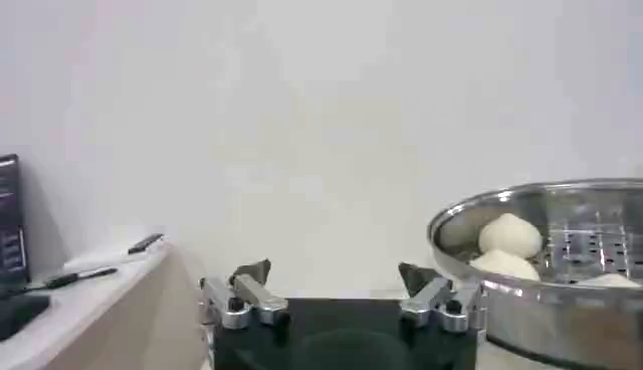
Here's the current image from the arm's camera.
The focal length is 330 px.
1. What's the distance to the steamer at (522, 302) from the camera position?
26.8cm
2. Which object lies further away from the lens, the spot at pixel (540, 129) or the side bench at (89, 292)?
the spot at pixel (540, 129)
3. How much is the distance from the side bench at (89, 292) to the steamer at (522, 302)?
58.6cm
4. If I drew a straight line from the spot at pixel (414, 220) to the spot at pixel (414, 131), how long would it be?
18.1cm
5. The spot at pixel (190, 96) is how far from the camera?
63.6cm
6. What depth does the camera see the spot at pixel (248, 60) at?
62.1cm
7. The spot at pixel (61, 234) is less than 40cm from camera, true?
no
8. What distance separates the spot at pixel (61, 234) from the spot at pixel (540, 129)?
98.1cm
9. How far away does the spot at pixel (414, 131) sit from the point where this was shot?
63.8cm
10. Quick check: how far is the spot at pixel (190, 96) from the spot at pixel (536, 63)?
64.6cm
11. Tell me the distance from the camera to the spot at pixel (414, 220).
67.7cm
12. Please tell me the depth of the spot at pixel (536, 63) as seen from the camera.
59.8cm
